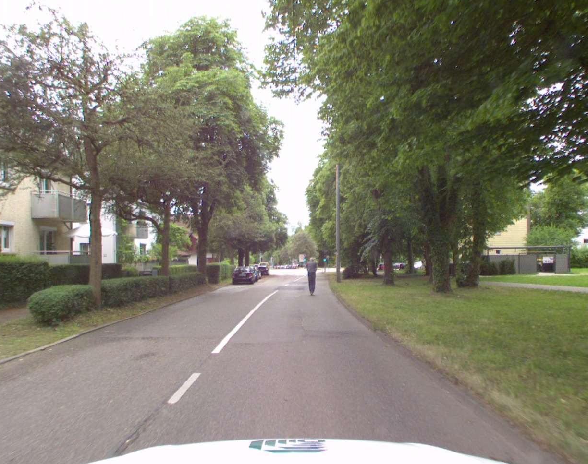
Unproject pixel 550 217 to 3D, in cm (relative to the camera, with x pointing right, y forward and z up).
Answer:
(4147, 7710, 223)

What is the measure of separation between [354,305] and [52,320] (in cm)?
930

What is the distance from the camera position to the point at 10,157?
11.5 meters

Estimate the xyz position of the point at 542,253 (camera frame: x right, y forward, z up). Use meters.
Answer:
(28.82, 55.04, -2.61)

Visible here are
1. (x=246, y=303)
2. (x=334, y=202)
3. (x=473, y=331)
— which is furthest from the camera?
(x=334, y=202)

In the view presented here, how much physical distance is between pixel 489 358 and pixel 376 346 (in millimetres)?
2572

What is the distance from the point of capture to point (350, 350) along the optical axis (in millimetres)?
8244

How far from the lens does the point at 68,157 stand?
38.8 ft

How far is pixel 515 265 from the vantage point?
150 feet

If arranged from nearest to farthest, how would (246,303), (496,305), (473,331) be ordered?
(473,331), (496,305), (246,303)

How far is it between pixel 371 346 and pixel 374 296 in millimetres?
11409

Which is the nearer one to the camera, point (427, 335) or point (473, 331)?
point (427, 335)

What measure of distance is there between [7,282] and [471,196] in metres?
22.3

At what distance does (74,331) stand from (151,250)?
27003 mm

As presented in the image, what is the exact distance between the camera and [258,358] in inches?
298

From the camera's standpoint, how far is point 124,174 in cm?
1458

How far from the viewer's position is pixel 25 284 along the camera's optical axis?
16.2 meters

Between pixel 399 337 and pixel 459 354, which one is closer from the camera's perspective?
pixel 459 354

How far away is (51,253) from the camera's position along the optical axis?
80.8 ft

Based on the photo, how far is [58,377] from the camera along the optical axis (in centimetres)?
628

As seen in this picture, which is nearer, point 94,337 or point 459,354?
point 459,354

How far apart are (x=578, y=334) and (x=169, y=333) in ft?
28.3

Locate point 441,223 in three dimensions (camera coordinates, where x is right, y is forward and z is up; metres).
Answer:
(6.13, 19.74, 0.30)
